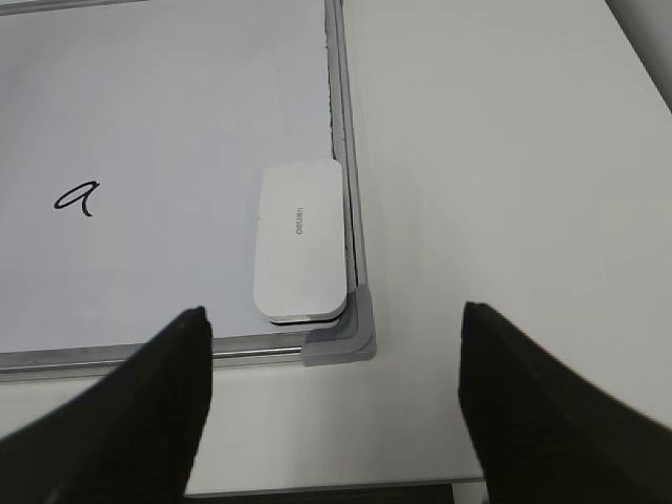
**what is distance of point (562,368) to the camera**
9.2 cm

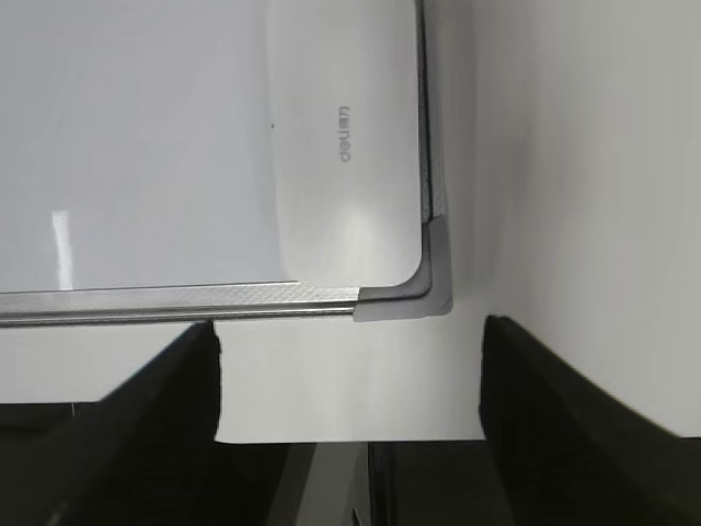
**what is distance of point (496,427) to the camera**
11.0 cm

